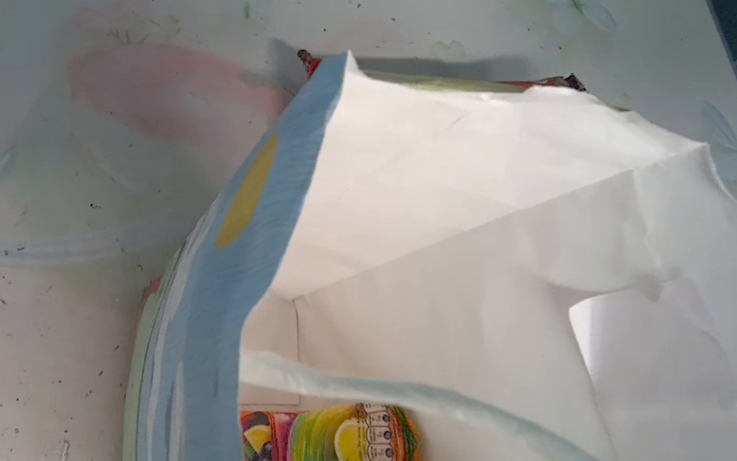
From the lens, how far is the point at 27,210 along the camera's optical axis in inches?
12.23

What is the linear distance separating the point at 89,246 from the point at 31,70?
4.97 inches

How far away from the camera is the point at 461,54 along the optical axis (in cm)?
54.4

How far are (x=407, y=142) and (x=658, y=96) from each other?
0.570 meters

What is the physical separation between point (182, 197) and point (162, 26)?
5.18 inches

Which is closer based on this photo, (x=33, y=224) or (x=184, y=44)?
(x=33, y=224)

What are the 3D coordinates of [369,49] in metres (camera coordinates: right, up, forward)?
(-0.005, 0.148, 0.490)

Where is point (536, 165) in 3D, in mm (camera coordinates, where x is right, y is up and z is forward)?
(52, 20, 201)

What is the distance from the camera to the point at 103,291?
1.061 feet

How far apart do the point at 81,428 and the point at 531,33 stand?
533mm

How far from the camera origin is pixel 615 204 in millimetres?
215

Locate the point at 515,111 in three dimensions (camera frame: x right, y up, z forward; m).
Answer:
(0.040, 0.032, 0.174)

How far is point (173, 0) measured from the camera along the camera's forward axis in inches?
15.91

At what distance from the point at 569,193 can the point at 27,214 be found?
0.988ft

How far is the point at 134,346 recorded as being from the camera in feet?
1.067

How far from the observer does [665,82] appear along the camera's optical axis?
2.219ft

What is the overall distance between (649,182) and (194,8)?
339 mm

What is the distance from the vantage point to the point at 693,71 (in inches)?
27.74

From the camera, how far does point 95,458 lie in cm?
29.9
